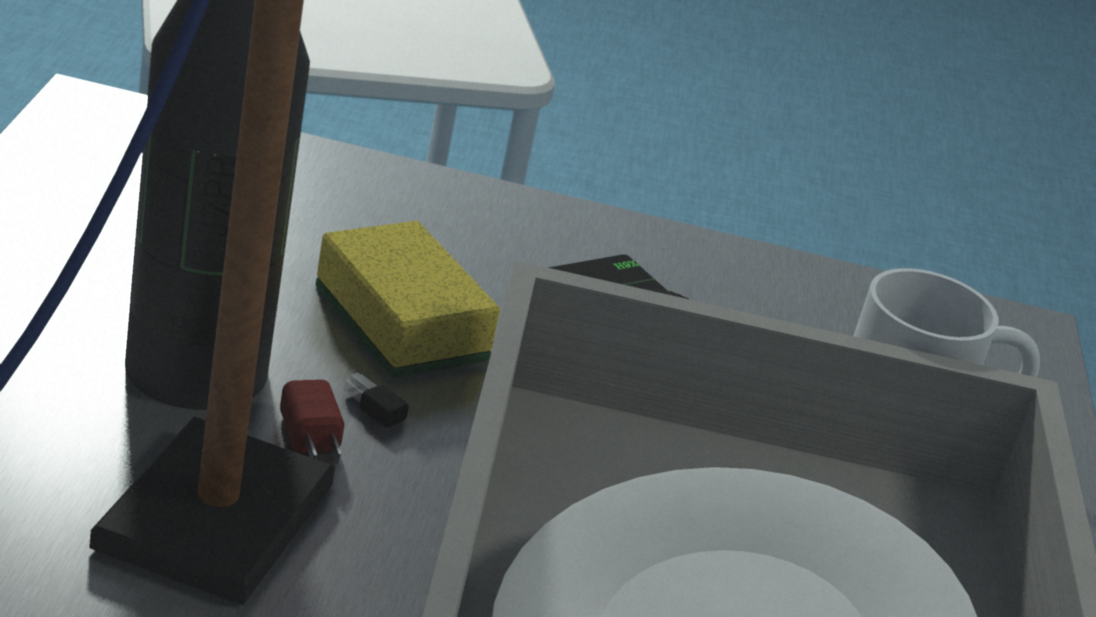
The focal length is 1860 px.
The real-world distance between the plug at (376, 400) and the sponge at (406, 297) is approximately 7.1 cm.
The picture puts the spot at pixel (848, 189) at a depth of 299.8 cm.
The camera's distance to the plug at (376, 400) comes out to 98.3 cm.
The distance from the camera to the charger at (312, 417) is 94.1 cm.
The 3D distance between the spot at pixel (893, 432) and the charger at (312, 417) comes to 31.9 cm.
